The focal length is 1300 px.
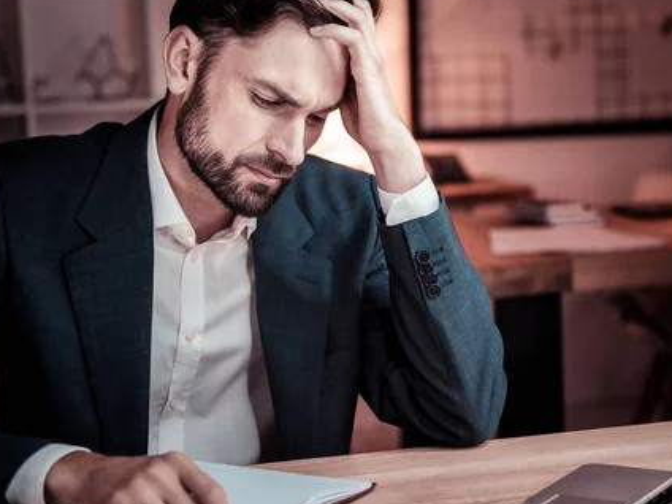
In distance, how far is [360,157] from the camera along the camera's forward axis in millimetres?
4498

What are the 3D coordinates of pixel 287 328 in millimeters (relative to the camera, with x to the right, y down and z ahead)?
(-67, 107, 1803)

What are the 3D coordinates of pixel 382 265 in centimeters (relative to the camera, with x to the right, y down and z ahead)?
(7, 2, 188)

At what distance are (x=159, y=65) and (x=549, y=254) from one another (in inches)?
95.8

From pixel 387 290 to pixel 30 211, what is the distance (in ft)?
1.68

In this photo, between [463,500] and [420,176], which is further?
[420,176]

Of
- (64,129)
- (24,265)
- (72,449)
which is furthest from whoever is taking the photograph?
(64,129)

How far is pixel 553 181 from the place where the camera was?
216 inches

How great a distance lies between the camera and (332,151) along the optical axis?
448 cm

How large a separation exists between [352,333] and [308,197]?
21 centimetres

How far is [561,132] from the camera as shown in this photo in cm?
548

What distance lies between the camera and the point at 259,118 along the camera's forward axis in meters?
1.73

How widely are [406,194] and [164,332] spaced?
15.7 inches

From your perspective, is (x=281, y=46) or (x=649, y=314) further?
(x=649, y=314)

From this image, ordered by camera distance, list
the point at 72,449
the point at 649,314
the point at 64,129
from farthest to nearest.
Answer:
the point at 64,129 → the point at 649,314 → the point at 72,449

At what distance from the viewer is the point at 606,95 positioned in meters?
5.54

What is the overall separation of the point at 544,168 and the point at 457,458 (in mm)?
4059

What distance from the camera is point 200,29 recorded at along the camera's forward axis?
1798mm

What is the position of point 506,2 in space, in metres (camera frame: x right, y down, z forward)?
(0.70, -1.03, 5.37)

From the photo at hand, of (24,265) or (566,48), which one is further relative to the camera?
(566,48)

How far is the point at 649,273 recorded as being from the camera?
10.2ft

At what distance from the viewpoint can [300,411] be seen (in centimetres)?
180
